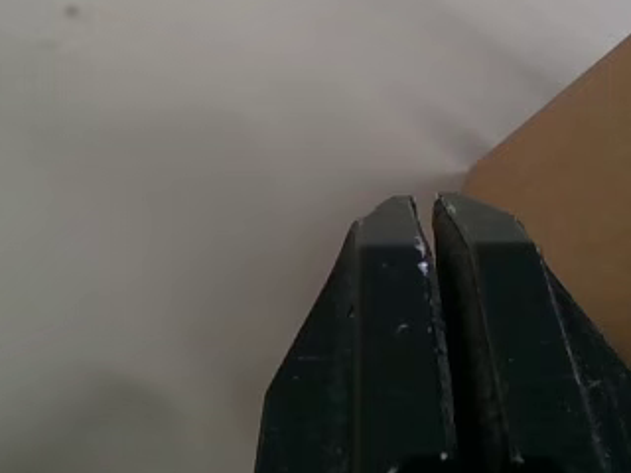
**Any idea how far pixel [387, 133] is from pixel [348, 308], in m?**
0.109

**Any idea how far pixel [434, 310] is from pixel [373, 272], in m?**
0.007

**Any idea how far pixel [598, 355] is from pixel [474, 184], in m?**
0.098

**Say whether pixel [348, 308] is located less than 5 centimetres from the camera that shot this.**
no

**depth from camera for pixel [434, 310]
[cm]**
7.0

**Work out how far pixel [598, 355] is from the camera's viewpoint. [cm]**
6.6

